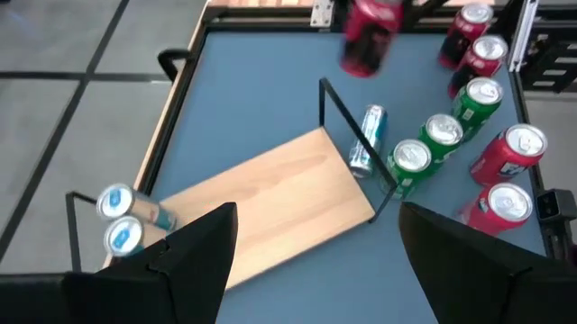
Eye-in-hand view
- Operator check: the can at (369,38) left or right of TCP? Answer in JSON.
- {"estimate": "right"}
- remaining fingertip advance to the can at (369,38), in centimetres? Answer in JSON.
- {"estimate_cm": 32.0}
